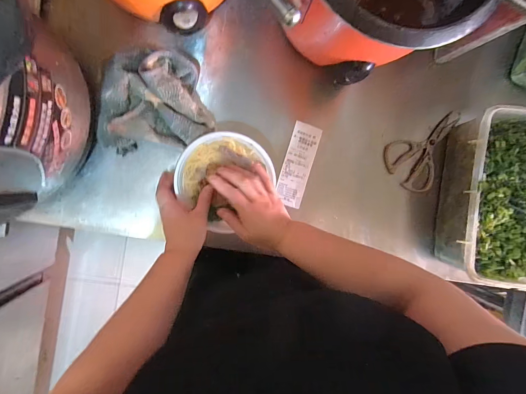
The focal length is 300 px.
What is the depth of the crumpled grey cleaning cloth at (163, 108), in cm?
47.8
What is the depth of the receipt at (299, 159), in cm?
55.7
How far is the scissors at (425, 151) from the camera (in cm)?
60.0
